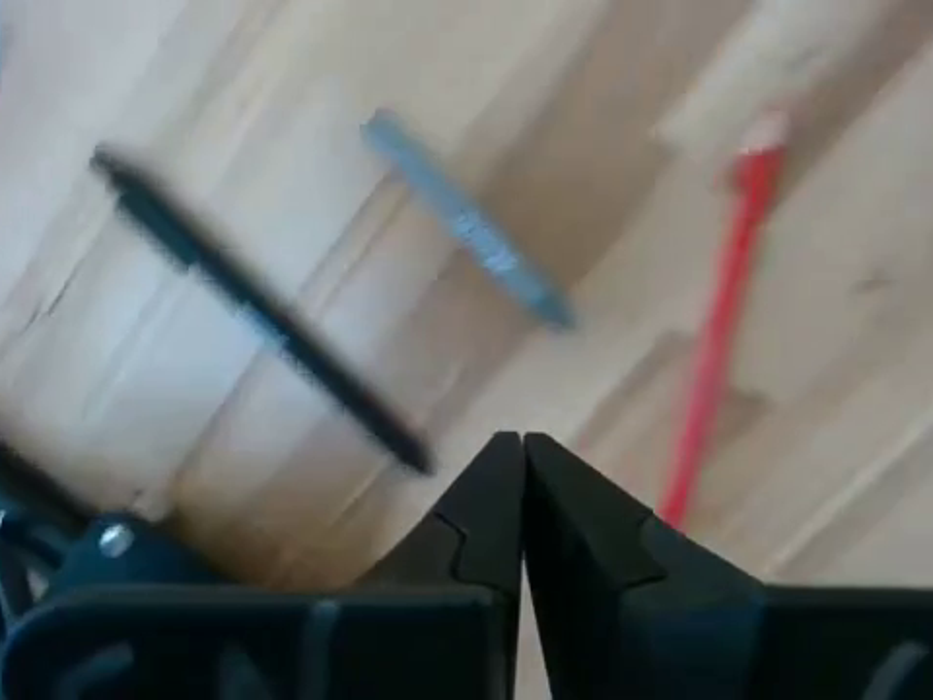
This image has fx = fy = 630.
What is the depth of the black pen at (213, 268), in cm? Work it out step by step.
Physical span ≈ 14.3 cm
Edges: (94, 157), (428, 469)
Span in pixels = √((428 − 94)² + (469 − 157)²) = 457 px
Distance from the camera = focal length × physical span ÷ span in pixels = 630 × 14.3 ÷ 457 = 19.7 cm
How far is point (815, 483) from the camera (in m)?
0.206
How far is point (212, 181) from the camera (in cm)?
19.2
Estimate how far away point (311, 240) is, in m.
0.195
